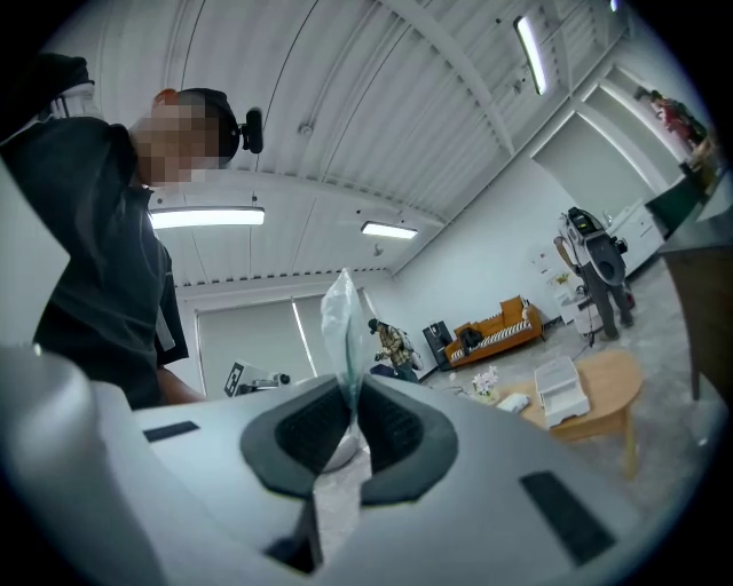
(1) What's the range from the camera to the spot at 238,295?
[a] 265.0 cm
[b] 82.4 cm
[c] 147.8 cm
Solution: a
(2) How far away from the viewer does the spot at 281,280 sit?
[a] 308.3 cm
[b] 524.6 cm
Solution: a
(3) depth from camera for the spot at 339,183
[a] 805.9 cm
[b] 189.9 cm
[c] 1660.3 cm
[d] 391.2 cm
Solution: b
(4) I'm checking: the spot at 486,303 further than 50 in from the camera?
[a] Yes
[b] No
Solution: a
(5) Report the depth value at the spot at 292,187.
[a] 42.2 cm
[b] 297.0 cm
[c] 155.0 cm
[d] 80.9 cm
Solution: c
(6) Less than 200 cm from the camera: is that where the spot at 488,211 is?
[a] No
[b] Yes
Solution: a
